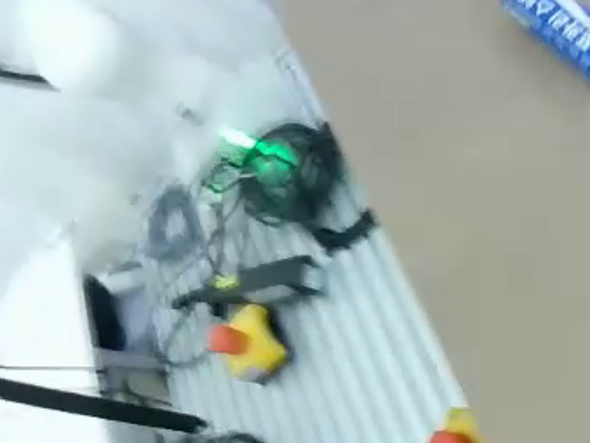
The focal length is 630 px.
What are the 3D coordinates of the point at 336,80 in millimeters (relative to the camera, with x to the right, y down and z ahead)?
(45, -159, 698)

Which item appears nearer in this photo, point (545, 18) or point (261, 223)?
point (545, 18)

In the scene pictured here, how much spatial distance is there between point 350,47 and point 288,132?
157 mm

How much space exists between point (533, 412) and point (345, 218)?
37.3cm

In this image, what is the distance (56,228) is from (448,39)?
3.400ft

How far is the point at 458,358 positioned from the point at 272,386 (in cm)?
37.0

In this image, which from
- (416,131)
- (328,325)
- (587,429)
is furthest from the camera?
(328,325)

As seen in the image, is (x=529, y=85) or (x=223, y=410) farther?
(x=223, y=410)

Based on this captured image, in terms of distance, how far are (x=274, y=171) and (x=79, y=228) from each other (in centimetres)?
72.3

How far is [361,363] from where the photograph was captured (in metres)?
0.732

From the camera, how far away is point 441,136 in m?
0.577

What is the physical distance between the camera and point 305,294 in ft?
2.554

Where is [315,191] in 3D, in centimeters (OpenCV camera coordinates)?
(2.5, -3.7, 77.4)

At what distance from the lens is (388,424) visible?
69.4cm

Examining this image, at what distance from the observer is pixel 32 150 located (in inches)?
47.21

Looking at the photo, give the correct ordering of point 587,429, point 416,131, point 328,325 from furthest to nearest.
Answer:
point 328,325
point 416,131
point 587,429

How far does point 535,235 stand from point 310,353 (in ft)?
1.243

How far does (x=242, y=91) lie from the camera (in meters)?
0.930

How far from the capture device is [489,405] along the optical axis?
47.4 cm

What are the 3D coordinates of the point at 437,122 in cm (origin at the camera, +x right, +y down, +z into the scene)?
(13.3, -9.6, 58.3)

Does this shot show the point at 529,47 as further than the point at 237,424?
No

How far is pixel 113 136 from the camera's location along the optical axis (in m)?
1.256

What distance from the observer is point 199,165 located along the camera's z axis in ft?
3.002
